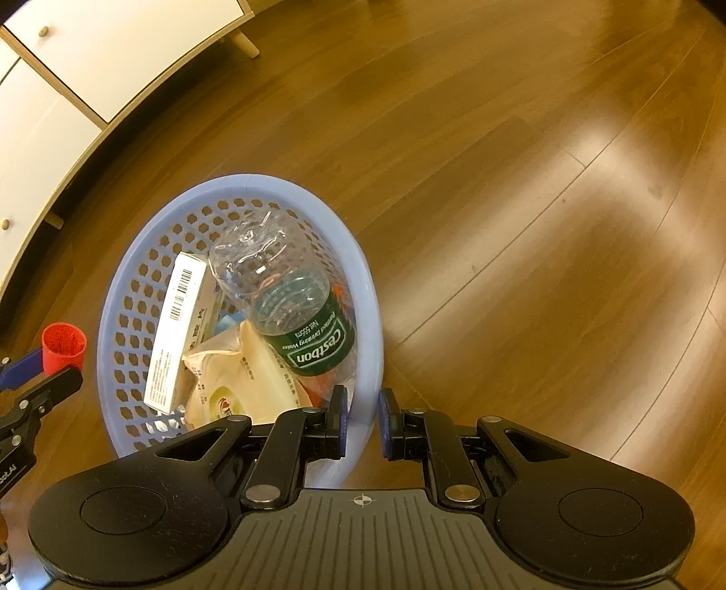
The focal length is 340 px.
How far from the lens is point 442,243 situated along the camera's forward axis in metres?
0.373

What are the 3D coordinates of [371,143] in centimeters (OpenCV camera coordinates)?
(0.4, -23.5, 42.3)

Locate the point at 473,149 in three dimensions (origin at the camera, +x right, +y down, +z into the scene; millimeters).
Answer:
(140, -222, 400)

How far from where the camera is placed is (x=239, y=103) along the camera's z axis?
495mm

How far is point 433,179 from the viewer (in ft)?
1.297

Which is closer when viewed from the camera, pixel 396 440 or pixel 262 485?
pixel 262 485

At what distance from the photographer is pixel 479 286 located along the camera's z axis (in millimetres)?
355

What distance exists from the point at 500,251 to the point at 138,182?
62.4 cm

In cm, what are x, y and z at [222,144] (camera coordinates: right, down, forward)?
(-24.3, -28.4, 47.3)

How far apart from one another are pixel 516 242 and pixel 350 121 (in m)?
0.292

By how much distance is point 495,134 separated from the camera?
1.322ft

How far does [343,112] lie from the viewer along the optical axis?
1.464 ft

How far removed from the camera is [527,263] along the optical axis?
352 millimetres

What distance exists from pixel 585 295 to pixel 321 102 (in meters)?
0.470

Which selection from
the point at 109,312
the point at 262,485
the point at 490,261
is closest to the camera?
the point at 262,485

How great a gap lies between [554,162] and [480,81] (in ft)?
0.625

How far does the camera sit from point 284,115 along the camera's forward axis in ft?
1.525

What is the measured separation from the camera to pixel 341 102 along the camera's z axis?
1.484 ft

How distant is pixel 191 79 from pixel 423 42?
0.514m

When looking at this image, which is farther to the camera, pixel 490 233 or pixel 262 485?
pixel 490 233

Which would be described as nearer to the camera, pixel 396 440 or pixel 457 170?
pixel 396 440

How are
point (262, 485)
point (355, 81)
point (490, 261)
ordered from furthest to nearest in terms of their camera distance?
point (355, 81)
point (490, 261)
point (262, 485)

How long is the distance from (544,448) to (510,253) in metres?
0.324
